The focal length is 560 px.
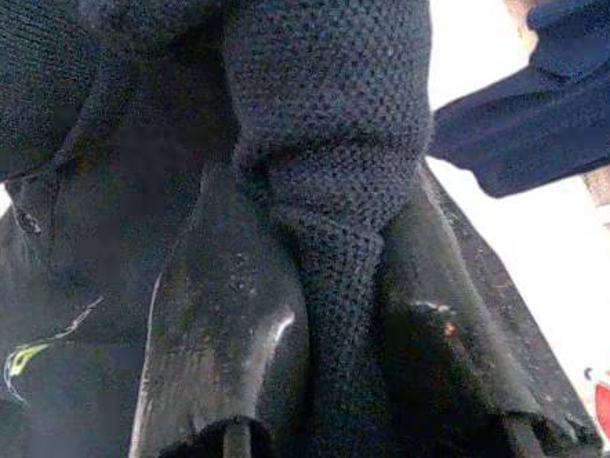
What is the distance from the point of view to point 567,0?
66.5 cm

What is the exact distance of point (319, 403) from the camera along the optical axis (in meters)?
0.062

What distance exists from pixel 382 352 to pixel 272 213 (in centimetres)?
2.0

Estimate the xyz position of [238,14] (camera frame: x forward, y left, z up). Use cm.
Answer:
(5.9, 0.7, 2.4)

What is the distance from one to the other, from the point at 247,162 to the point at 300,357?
0.024m

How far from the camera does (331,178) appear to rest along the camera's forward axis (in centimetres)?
6.1

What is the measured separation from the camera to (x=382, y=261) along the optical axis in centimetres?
6.4

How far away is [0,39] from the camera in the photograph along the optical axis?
94 millimetres

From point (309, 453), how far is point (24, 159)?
9.7 cm

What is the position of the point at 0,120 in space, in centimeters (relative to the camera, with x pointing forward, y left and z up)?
(10.7, 6.3, 2.2)

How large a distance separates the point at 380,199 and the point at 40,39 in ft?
0.241

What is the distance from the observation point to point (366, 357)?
2.48 inches

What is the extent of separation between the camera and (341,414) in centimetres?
6.2

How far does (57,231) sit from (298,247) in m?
0.129

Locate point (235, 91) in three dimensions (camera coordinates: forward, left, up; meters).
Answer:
(0.065, 0.008, 0.016)

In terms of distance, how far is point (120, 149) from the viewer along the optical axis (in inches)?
4.72

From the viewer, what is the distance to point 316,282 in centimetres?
6.2

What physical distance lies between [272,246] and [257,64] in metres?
0.020
